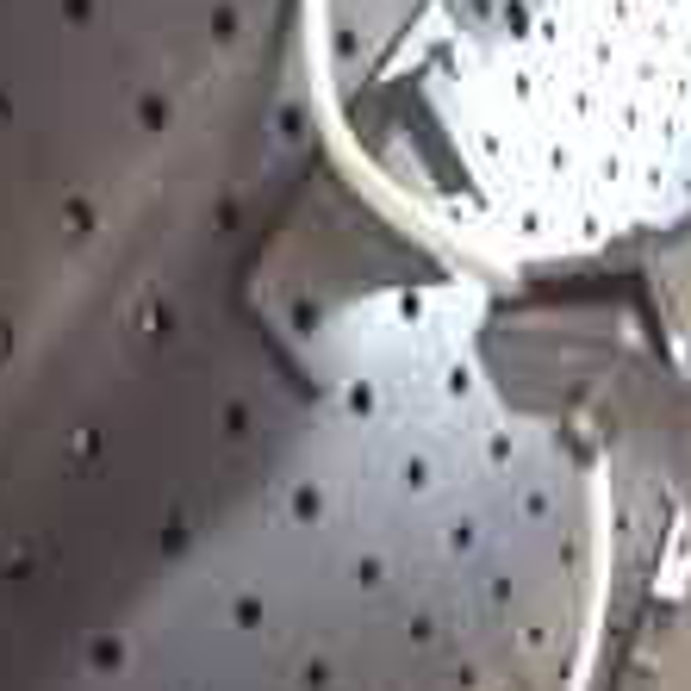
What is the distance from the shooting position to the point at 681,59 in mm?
262

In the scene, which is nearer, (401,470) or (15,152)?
(15,152)

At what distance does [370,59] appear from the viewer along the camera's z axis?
0.529 ft

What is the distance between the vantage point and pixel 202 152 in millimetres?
136

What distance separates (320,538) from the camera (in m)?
0.154

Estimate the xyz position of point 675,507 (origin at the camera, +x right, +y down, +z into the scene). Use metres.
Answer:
(0.141, 0.053, 0.253)

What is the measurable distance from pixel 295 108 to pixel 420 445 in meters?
0.072

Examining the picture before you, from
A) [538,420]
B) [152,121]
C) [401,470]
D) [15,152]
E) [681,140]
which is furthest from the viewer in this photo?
[681,140]

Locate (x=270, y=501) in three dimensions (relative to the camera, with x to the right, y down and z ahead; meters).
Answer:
(-0.017, 0.027, 0.147)

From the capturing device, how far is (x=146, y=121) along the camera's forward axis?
140mm

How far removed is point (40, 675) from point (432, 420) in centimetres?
10.9

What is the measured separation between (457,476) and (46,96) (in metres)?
0.127

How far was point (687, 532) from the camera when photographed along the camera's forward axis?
0.257 m

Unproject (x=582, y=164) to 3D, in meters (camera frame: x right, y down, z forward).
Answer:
(0.082, -0.047, 0.213)

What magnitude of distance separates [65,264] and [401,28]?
3.88 inches

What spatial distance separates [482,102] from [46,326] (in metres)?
0.129

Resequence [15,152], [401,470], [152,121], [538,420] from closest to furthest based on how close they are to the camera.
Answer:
[15,152] < [152,121] < [401,470] < [538,420]

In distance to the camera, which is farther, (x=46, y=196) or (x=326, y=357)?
(x=326, y=357)

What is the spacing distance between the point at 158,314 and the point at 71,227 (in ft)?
0.078

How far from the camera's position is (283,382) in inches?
5.83

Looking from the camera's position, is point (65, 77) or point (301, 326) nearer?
point (65, 77)

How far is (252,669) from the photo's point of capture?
14.4 centimetres

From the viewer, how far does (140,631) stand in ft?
0.423
